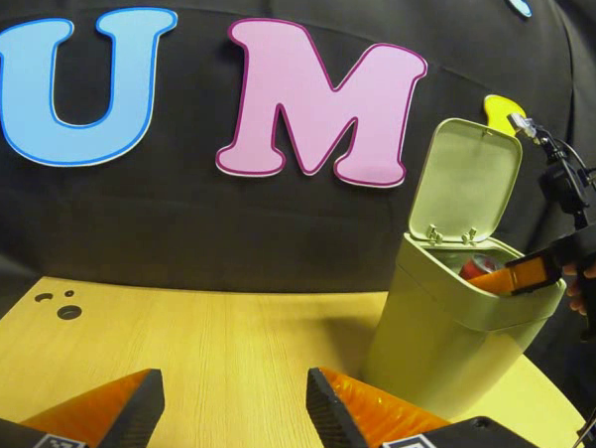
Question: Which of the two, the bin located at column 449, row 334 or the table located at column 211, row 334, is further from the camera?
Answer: the table

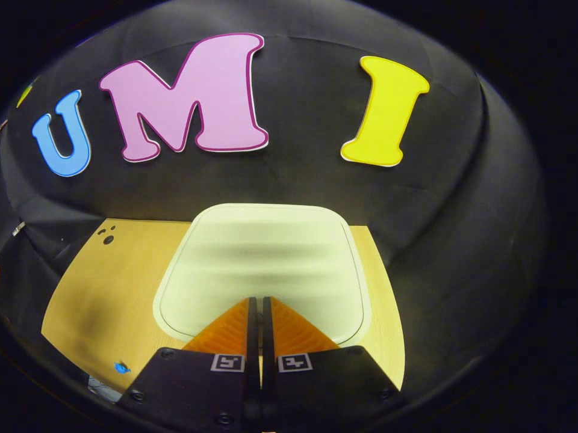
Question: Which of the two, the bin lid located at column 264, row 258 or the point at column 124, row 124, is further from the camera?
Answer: the point at column 124, row 124

